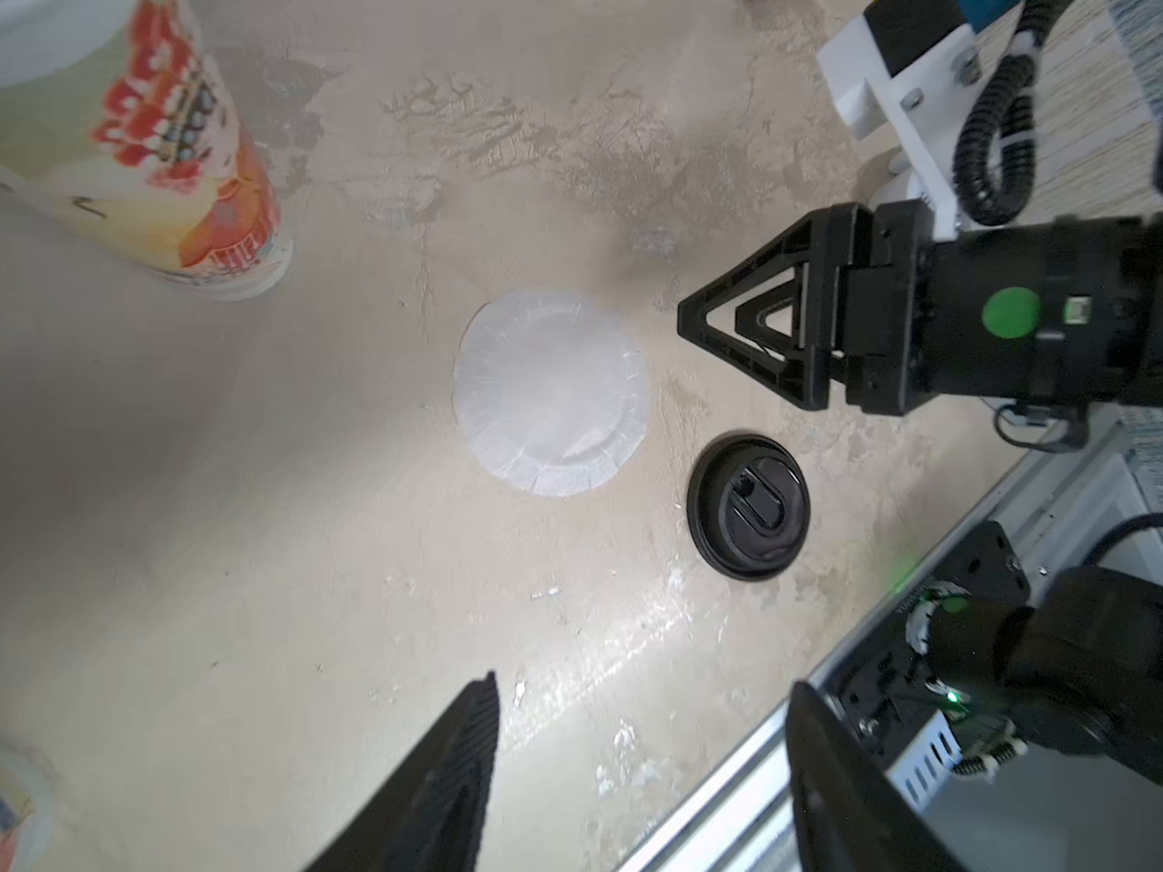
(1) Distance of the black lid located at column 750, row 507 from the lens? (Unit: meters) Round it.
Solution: I'd estimate 0.31 m.
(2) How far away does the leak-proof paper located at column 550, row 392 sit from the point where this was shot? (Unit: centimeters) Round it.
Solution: Its depth is about 29 cm.
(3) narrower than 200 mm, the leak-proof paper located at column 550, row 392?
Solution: Yep
